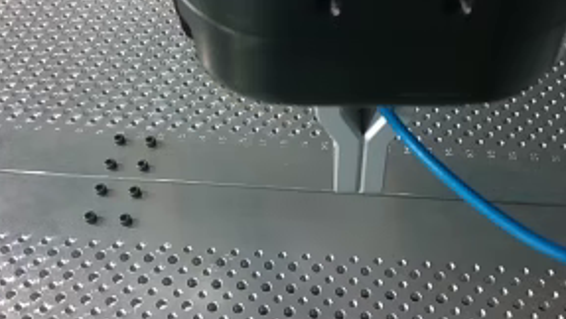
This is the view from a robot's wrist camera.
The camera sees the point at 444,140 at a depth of 57.6 cm.
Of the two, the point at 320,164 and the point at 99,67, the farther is the point at 99,67.
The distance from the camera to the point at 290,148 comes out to 57.5 cm.
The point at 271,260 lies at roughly 49.8 cm from the camera.
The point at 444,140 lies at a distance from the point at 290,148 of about 15.0 cm.
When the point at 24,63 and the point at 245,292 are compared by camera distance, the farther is the point at 24,63.
